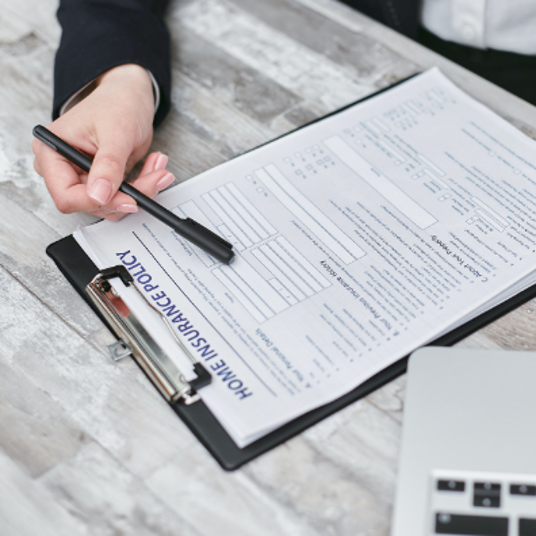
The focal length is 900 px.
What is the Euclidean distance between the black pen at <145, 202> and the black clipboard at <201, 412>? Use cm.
Approx. 16.9 cm.
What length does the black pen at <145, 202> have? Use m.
Approx. 0.162 m.
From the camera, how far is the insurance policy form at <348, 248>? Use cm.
Approx. 62.5 cm.
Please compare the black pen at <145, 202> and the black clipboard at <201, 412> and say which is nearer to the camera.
The black clipboard.
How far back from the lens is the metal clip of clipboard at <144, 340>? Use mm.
Approx. 572 mm.
